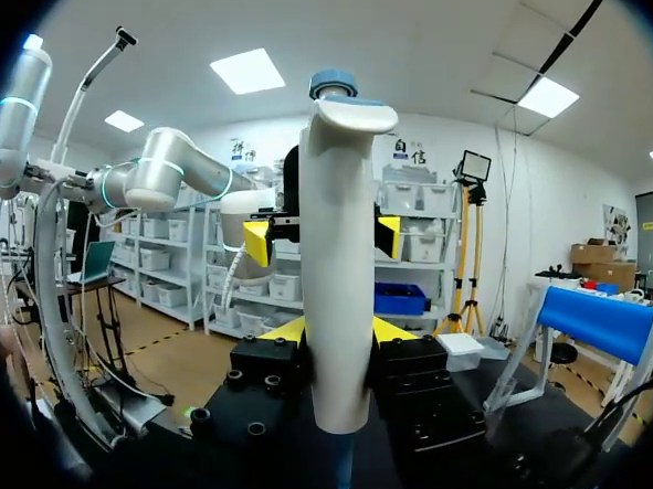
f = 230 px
Checking: how far is the spot at pixel 537,247 from my camera right now? -> 197cm
How much distance separates the camera from the spot at pixel 192,329? -> 218cm
distance from camera to the spot at pixel 397,262? -> 175cm
Estimate the distance from the camera to the spot at pixel 276,301. -> 197cm
What's the camera's distance to the spot at pixel 162,300? -> 237cm
I'd like the distance from the camera to the spot at pixel 484,368. -> 46cm
